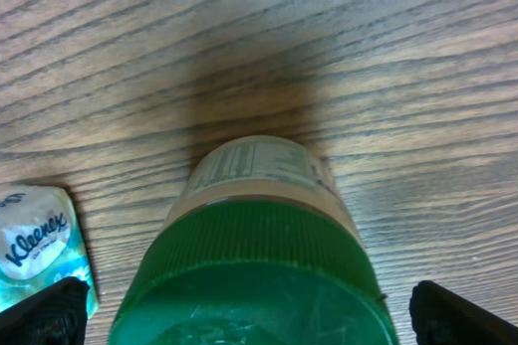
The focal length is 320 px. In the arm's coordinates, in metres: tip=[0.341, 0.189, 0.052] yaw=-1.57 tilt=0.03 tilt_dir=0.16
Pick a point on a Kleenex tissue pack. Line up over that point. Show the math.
Kleenex tissue pack: at (13, 247)
Going straight down, the gripper lands at: (258, 202)
Error right in the image: about -0.089 m
Error up in the image: about 0.000 m
Image right, in the arm's axes = (cos(yaw), sin(yaw)) = (cos(-1.57), sin(-1.57)) = (0.001, -1.000)
Image up, in the arm's axes = (-sin(yaw), cos(yaw)) = (1.000, 0.001)
Move = error right * image right + error up * image up = -0.089 * (0.001, -1.000) + 0.000 * (1.000, 0.001) = (0.000, 0.089) m
Goal = tip + move = (0.341, 0.189) + (0.000, 0.089) = (0.341, 0.278) m
Distance to move = sqrt(0.000^2 + 0.089^2) = 0.089 m
Already lined up (within 0.02 m)? 0.089 >= 0.02, so no
